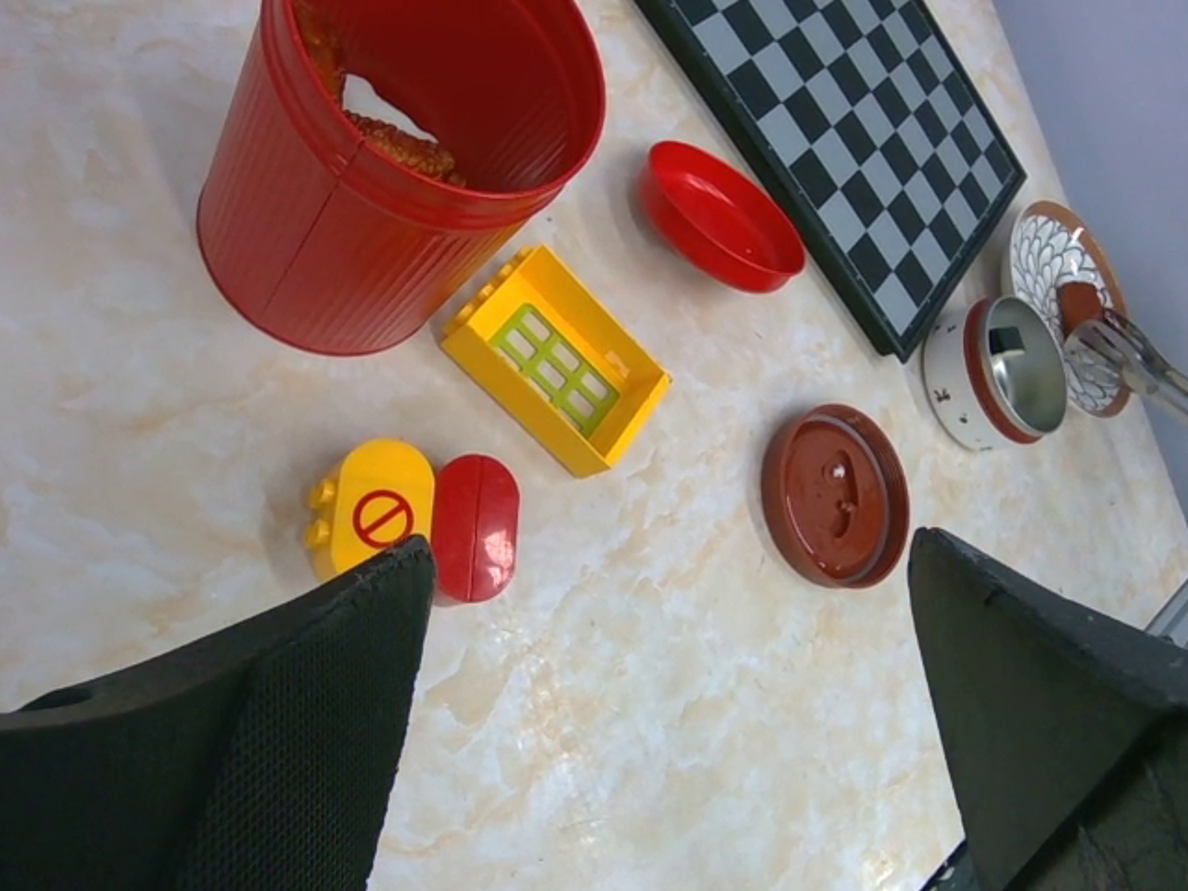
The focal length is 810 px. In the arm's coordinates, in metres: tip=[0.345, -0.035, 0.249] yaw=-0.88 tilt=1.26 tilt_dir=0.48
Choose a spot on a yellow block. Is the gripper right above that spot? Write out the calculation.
Yellow block: at (370, 502)
Spot straight below the gripper: (361, 641)
Error right in the image ≈ -0.011 m
Error up in the image ≈ 0.051 m
Image right, in the arm's axes = (cos(yaw), sin(yaw)) = (cos(-0.88), sin(-0.88)) = (0.637, -0.771)
Image up, in the arm's axes = (-sin(yaw), cos(yaw)) = (0.771, 0.637)
Move = error right · image right + error up · image up = -0.011 · (0.637, -0.771) + 0.051 · (0.771, 0.637) = (0.032, 0.041) m
Target = tip + move = (0.345, -0.035) + (0.032, 0.041) = (0.377, 0.006) m
Length of the move = √(0.032² + 0.041²) = 0.052 m
Lined up (within 0.02 m)? 0.052 ≥ 0.02, so no
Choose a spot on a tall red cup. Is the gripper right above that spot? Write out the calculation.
Tall red cup: at (342, 242)
Spot straight below the gripper: (361, 641)
Error right in the image ≈ -0.047 m
Error up in the image ≈ 0.117 m
Image right, in the arm's axes = (cos(yaw), sin(yaw)) = (cos(-0.88), sin(-0.88)) = (0.637, -0.771)
Image up, in the arm's axes = (-sin(yaw), cos(yaw)) = (0.771, 0.637)
Move = error right · image right + error up · image up = -0.047 · (0.637, -0.771) + 0.117 · (0.771, 0.637) = (0.060, 0.111) m
Target = tip + move = (0.345, -0.035) + (0.060, 0.111) = (0.405, 0.076) m
Length of the move = √(0.060² + 0.111²) = 0.126 m
Lined up (within 0.02 m)? 0.126 ≥ 0.02, so no
